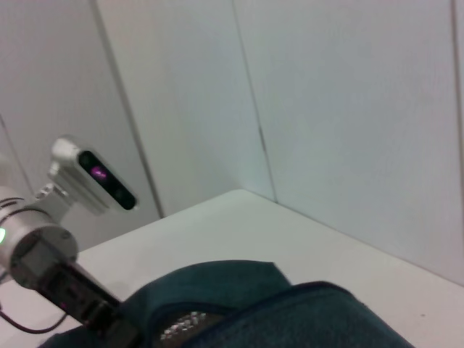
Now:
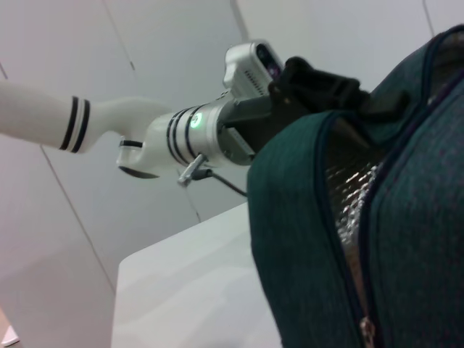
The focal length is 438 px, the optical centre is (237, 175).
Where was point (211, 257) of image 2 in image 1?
[30, 323]
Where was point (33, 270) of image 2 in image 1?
out of view
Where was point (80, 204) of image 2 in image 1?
out of view
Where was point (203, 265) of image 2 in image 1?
[20, 334]
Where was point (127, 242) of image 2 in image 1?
out of view
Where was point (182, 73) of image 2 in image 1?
[33, 79]
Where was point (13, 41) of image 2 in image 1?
out of view
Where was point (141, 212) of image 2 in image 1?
out of view
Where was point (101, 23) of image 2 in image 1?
out of view
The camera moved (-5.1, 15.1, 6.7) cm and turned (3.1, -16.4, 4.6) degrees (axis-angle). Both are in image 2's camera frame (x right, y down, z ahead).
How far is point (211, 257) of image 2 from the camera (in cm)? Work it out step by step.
Same point in image 1: (30, 323)
Lens distortion: small
With the camera's turn undone = (30, 323) rotated by (-3.1, 16.4, -4.6) degrees = (178, 347)
Parallax in y = 347 - 257 = 90 px
Pixels from centre = 347 - 175 = 172 px
Depth = (focal length * move down - pixels from centre * move ahead) / parallax = (438 * 15.1 - 172 * 6.7) / 90 = (6613.8 - 1152.4) / 90 = 5461.4 / 90 = 60.7 cm
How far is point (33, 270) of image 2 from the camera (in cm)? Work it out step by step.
Same point in image 1: out of view, so can't triangulate
Depth ~ 146.9 cm
